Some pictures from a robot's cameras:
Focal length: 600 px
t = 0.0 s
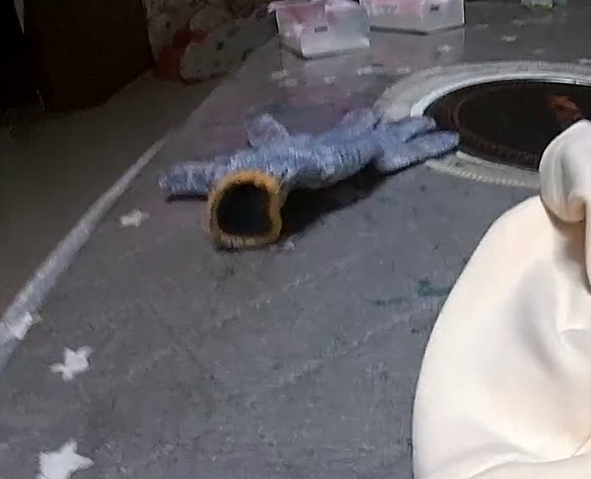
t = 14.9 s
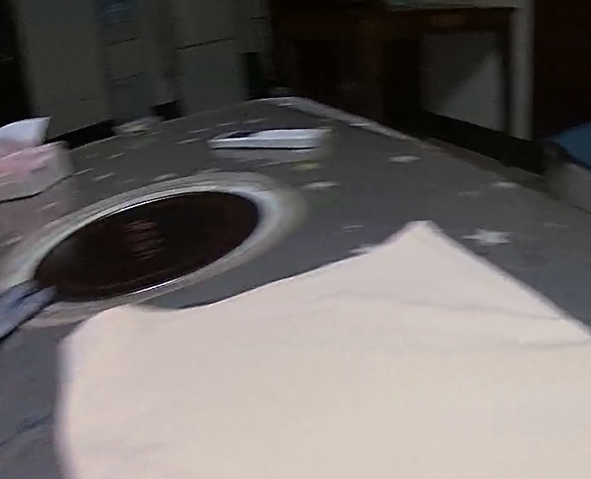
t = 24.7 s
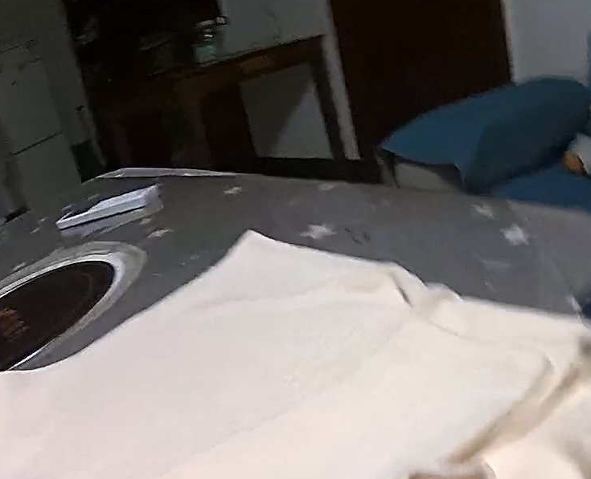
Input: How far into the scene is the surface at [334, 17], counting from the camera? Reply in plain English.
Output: The depth is 255.7 centimeters.
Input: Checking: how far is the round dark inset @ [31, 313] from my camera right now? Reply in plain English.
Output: Roughly 55.2 centimeters from the viewpoint.
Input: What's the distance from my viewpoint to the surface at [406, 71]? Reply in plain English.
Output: Estimated at 253.9 centimeters.
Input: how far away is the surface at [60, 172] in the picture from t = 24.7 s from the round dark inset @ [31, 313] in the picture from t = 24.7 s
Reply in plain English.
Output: ~434.0 centimeters
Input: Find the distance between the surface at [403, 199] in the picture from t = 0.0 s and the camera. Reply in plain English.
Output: 34.7 centimeters, roughly.
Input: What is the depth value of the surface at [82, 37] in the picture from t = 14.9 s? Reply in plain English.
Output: It's about 449.8 centimeters away.
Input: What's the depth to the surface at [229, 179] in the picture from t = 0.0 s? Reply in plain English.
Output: It's about 29.8 centimeters away.
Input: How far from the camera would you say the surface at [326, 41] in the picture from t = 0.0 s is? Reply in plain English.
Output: The camera is 69.4 centimeters from the surface at [326, 41] in the picture from t = 0.0 s.
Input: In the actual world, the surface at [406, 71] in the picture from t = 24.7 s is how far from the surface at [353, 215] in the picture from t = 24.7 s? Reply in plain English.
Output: It comes to 218.5 centimeters.
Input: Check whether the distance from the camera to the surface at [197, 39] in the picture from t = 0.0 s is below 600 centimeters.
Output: Yep
